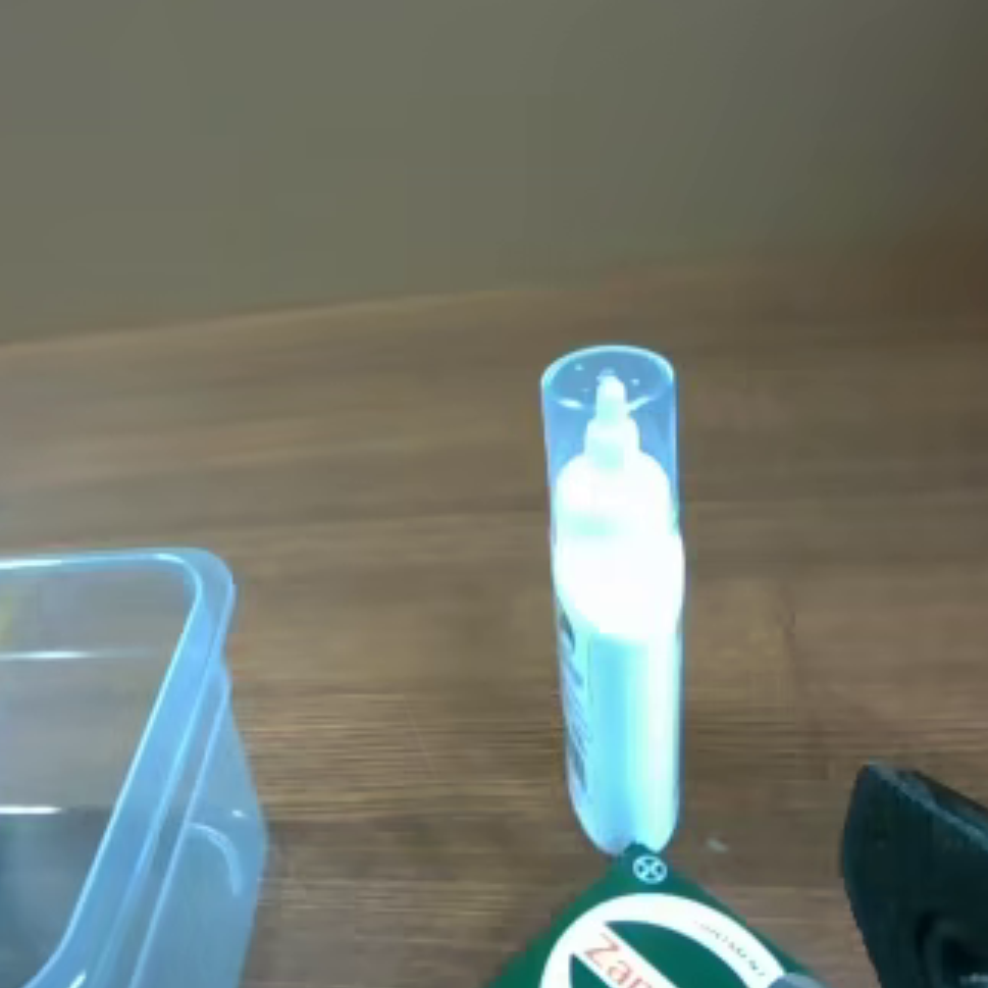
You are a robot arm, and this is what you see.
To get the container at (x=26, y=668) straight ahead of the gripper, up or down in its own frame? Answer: Down.
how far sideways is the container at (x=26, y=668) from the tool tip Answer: Left 111 millimeters.
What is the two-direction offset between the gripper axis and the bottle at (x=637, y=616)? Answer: Right 52 millimeters and down 53 millimeters.
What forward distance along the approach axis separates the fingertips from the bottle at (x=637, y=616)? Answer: Around 110 millimeters.
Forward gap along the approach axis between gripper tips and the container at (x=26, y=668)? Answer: Around 169 millimeters.
